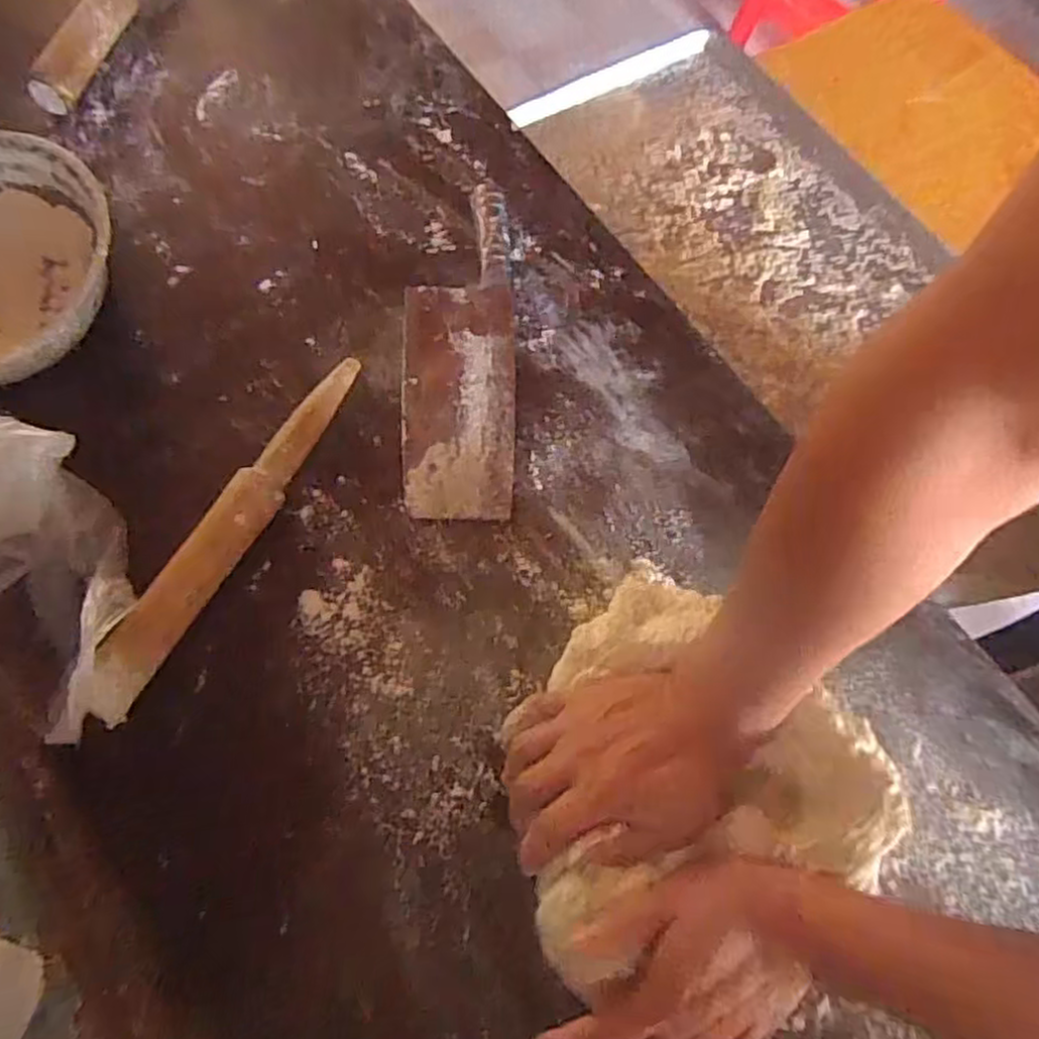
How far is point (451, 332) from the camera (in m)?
0.562
